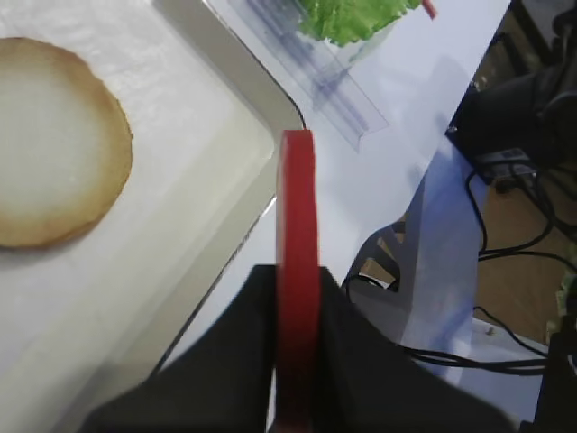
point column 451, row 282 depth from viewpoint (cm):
54
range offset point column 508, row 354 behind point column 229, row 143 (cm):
28
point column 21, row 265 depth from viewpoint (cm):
21
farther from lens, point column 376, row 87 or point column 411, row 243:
point column 411, row 243
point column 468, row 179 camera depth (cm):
48
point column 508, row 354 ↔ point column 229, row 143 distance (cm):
48
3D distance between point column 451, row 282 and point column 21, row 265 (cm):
46
